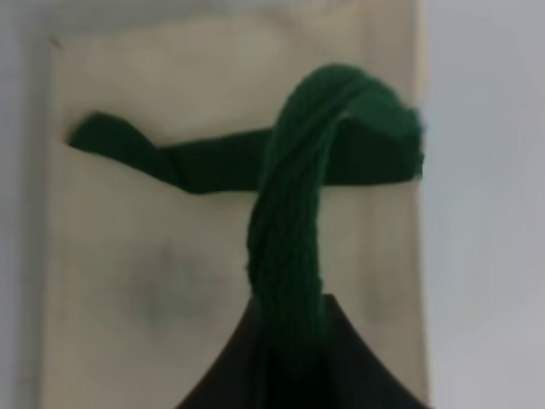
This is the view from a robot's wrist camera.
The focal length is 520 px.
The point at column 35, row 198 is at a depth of 38 cm.
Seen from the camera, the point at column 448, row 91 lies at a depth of 40 cm.
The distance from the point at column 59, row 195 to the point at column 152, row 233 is 7 cm.
